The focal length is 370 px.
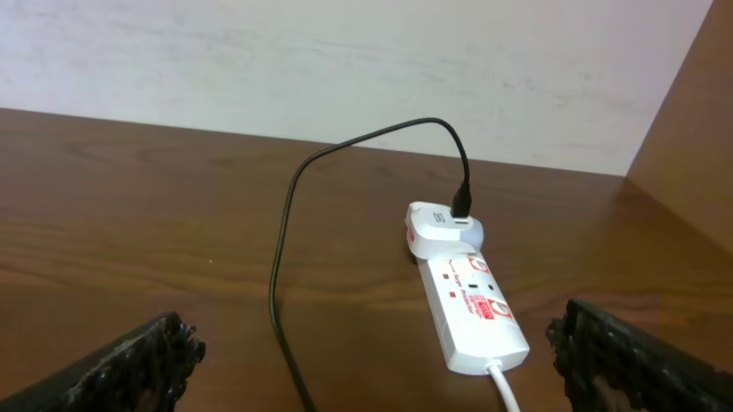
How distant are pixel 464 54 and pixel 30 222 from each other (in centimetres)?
56.6

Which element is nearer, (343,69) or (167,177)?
(167,177)

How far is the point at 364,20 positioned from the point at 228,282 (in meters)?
0.405

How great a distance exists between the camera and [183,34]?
524 mm

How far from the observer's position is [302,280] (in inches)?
13.28

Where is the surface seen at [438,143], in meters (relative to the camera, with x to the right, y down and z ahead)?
(0.126, -0.102, 0.626)

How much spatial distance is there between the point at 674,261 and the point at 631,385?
514 mm

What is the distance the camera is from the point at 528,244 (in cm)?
44.3

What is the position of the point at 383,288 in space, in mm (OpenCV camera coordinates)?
(18, 78, 343)

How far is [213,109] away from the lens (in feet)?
1.900

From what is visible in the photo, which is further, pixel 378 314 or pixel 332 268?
pixel 332 268

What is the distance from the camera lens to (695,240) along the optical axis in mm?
506

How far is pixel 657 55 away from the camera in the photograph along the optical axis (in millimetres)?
566

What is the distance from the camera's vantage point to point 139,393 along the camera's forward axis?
7.3 cm

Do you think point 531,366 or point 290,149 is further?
point 290,149

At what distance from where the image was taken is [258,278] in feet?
1.085

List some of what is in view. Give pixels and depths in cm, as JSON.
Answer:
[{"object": "brown wooden panel", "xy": [688, 103], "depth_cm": 56.5}]

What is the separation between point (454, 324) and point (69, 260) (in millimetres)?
330
